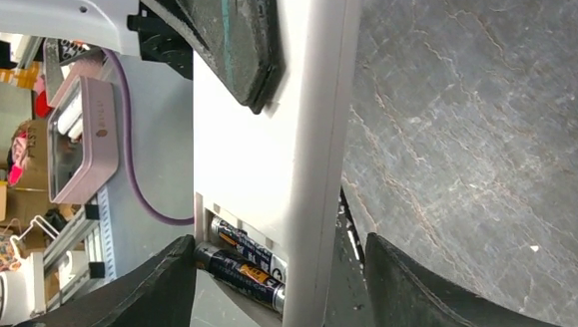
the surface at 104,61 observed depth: 84 cm
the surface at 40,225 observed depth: 277 cm
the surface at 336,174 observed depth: 10 cm
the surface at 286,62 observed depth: 9 cm
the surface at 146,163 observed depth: 66 cm
